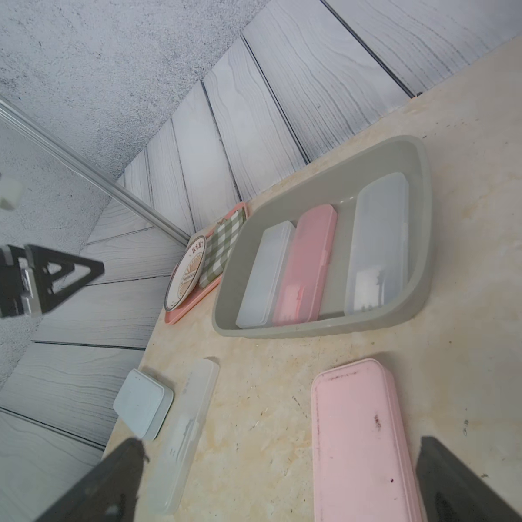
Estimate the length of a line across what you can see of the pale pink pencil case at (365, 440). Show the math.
Physical size ≈ 8.7 cm
Opposite edges: (312, 442), (405, 439)
Apparent size = sqrt((405 - 312)^2 + (442 - 439)^2) = 93 px
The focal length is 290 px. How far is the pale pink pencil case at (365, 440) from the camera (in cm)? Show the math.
Depth = focal length * physical size / apparent size = 290 * 8.7 / 93 = 27.1 cm
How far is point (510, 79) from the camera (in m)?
0.374
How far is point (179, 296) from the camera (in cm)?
71.4
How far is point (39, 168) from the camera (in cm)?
74.2
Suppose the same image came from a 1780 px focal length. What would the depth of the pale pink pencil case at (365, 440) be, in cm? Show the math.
Depth = focal length * physical size / apparent size = 1780 * 8.7 / 93 = 166.5 cm
